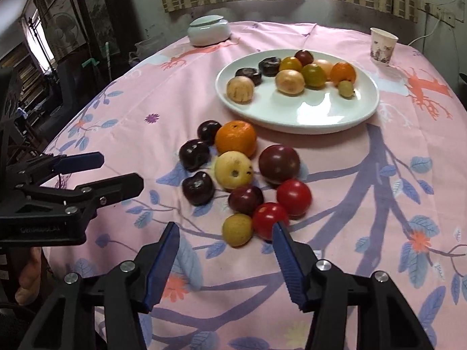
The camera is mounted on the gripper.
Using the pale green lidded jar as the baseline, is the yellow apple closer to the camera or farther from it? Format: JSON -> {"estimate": "closer"}
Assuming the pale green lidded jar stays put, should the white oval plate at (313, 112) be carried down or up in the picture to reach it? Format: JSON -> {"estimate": "up"}
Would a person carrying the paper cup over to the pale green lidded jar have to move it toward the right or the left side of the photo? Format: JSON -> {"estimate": "left"}
